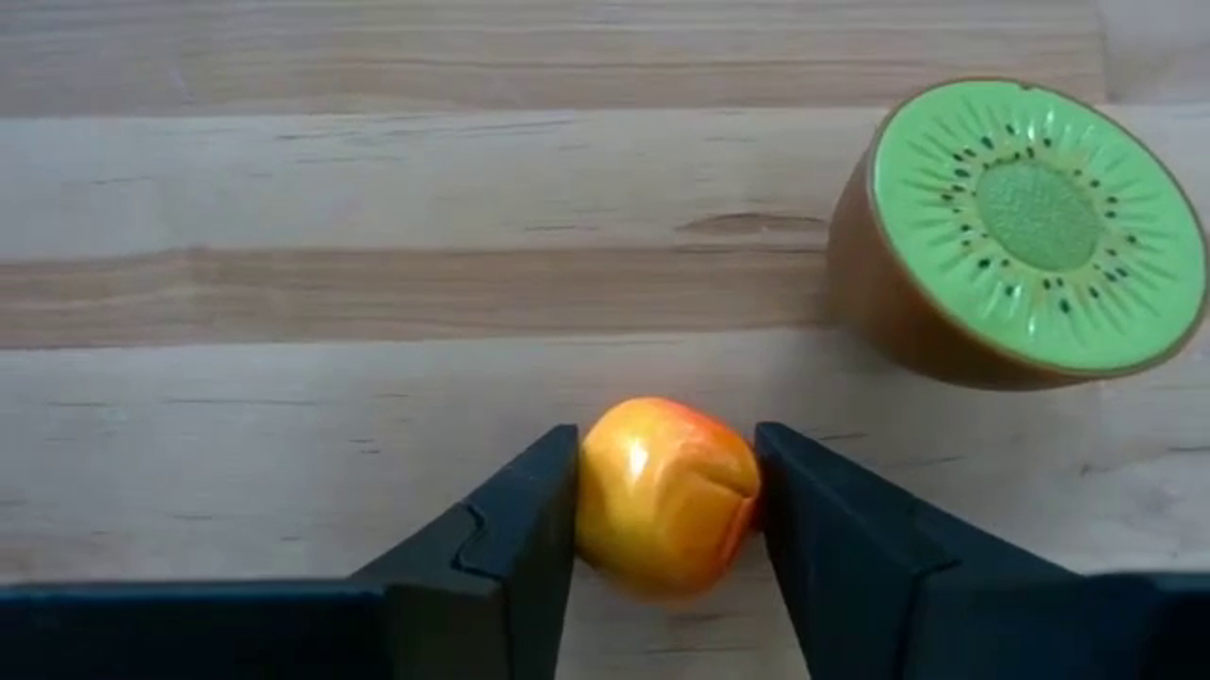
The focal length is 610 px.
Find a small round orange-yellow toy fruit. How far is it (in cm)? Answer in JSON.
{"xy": [670, 471], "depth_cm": 8.7}
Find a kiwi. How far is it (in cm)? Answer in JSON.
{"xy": [1018, 242], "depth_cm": 8.4}
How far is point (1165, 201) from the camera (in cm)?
8.8
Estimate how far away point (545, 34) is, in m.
0.120
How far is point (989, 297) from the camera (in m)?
0.081
